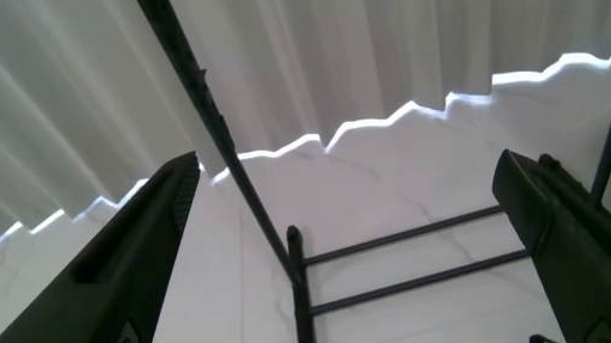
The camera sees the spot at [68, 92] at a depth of 122 centimetres.
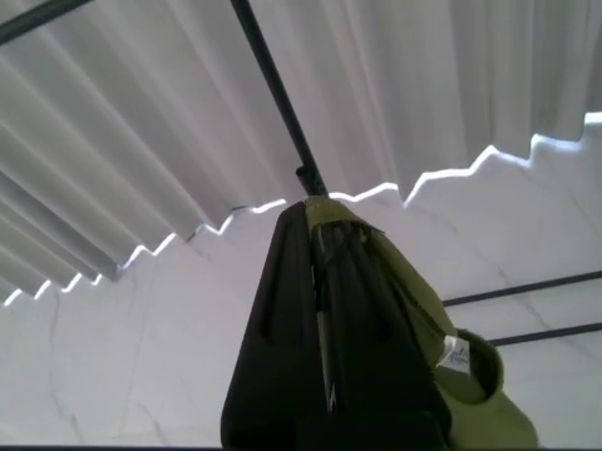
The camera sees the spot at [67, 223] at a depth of 162 centimetres.
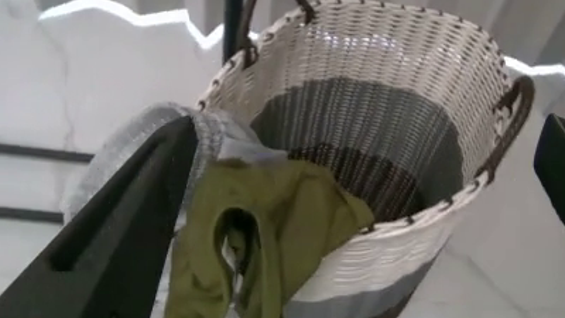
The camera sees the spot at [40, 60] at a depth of 116 centimetres.
